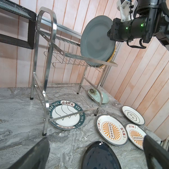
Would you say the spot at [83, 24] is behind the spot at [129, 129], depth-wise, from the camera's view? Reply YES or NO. YES
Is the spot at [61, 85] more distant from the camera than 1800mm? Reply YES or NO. NO
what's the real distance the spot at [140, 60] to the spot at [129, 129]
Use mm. Looks like 561mm.
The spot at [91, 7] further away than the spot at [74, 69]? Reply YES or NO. NO
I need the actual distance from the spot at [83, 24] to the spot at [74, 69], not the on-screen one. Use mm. They're about 317mm apart.
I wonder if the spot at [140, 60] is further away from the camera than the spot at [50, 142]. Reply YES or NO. YES
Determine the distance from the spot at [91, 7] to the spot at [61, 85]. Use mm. About 563mm, straight-line.
